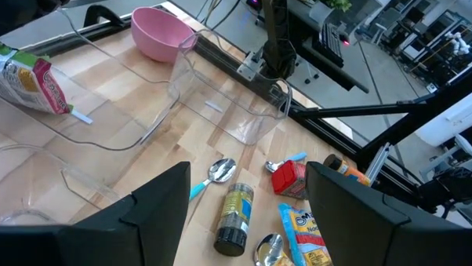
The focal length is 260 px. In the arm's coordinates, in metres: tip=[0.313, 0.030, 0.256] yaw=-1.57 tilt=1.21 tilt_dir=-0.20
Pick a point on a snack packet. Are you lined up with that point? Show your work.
Snack packet: pixel (11, 72)
Where the gripper would land if lowered vertically: below the picture
Offset right in the picture ~ -0.202 m
Offset up in the picture ~ 0.193 m
Picture right, in the arm's axes = (cos(yaw), sin(yaw)) = (cos(-1.57), sin(-1.57)) = (0.001, -1.000)
Picture up, in the arm's axes = (-sin(yaw), cos(yaw)) = (1.000, 0.001)
Move = offset right * picture right + offset up * picture up = -0.202 * (0.001, -1.000) + 0.193 * (1.000, 0.001) = (0.193, 0.202) m
Target = tip + move = (0.313, 0.030) + (0.193, 0.202) = (0.506, 0.232) m
Distance to move = sqrt(0.193**2 + 0.202**2) = 0.279 m
Lined up (within 0.02 m)? 0.279 >= 0.02, so no
